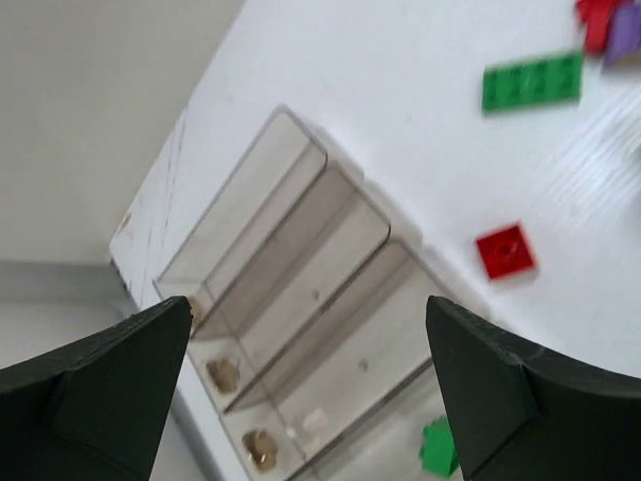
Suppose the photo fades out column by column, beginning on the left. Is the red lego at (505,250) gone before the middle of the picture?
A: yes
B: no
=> B: no
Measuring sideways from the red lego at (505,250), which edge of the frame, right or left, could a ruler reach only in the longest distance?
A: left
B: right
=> A: left
